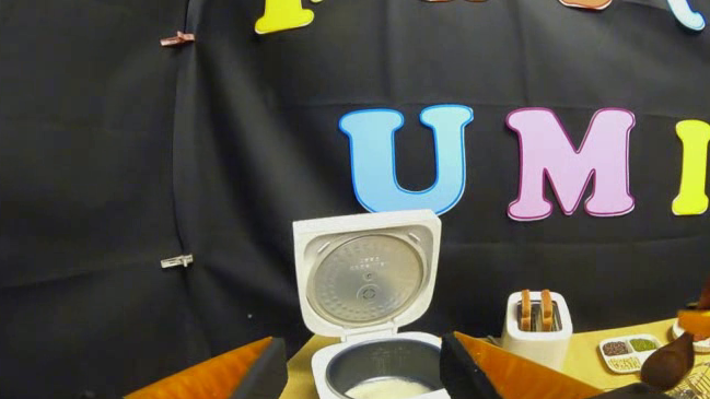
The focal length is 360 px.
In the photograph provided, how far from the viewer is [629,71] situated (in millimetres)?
627

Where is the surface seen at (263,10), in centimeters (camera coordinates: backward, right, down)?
(-87.7, -27.5, -63.8)

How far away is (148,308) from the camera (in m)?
0.795

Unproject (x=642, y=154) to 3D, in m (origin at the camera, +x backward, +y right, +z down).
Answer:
(-0.637, 0.705, -0.112)

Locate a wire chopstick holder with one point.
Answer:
(695, 386)

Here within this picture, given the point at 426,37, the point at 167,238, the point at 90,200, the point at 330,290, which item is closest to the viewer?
the point at 330,290

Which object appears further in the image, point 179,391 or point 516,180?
point 516,180

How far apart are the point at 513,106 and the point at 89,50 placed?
1.072m

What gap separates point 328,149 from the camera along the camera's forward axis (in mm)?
885

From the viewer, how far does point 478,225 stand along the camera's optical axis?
2.687 feet

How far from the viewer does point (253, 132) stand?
0.904 metres

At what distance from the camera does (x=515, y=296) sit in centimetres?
68.0

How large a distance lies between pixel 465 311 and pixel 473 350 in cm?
80.2

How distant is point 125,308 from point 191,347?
0.972 ft

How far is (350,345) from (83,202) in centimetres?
68.5

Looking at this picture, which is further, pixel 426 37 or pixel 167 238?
pixel 167 238

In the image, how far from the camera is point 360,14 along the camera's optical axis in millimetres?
826

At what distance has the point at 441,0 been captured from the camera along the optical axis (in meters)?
0.777
